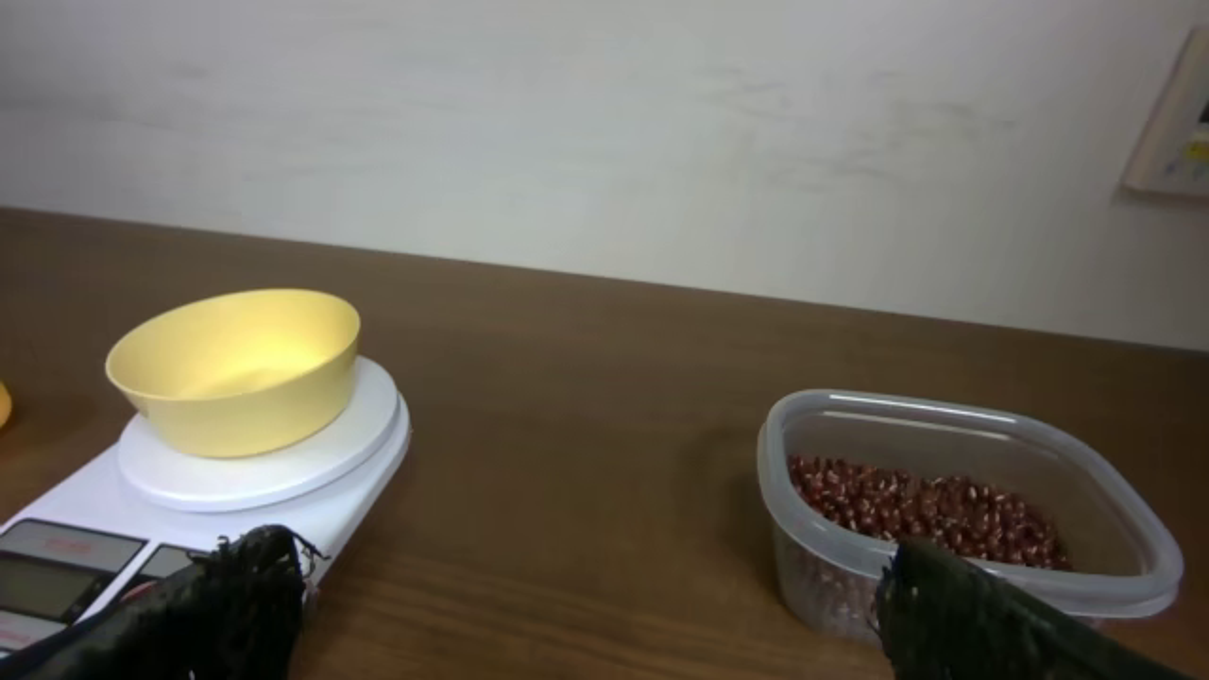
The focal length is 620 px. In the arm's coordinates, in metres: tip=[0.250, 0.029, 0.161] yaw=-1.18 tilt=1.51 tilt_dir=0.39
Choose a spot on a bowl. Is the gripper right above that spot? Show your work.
Bowl: pixel (233, 369)
Spot straight below the gripper: below the picture
Gap right in the picture: about -0.220 m
Gap up in the picture: about 0.249 m
Picture right, in the arm's axes = (cos(yaw), sin(yaw)) = (cos(-1.18), sin(-1.18)) = (0.381, -0.925)
Picture up, in the arm's axes = (-sin(yaw), cos(yaw)) = (0.925, 0.381)
Move = gap right * picture right + gap up * picture up = -0.220 * (0.381, -0.925) + 0.249 * (0.925, 0.381) = (0.147, 0.298) m
Target = tip + move = (0.250, 0.029) + (0.147, 0.298) = (0.397, 0.327) m
Distance to move = sqrt(0.147^2 + 0.298^2) = 0.332 m
Lined up (within 0.02 m)? 0.332 >= 0.02, so no
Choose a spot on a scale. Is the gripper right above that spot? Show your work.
Scale: pixel (144, 509)
Spot straight below the gripper: below the picture
Gap right in the picture: about -0.217 m
Gap up in the picture: about 0.152 m
Picture right, in the arm's axes = (cos(yaw), sin(yaw)) = (cos(-1.18), sin(-1.18)) = (0.381, -0.925)
Picture up, in the arm's axes = (-sin(yaw), cos(yaw)) = (0.925, 0.381)
Move = gap right * picture right + gap up * picture up = -0.217 * (0.381, -0.925) + 0.152 * (0.925, 0.381) = (0.058, 0.259) m
Target = tip + move = (0.250, 0.029) + (0.058, 0.259) = (0.308, 0.288) m
Distance to move = sqrt(0.058^2 + 0.259^2) = 0.265 m
Lined up (within 0.02 m)? 0.265 >= 0.02, so no
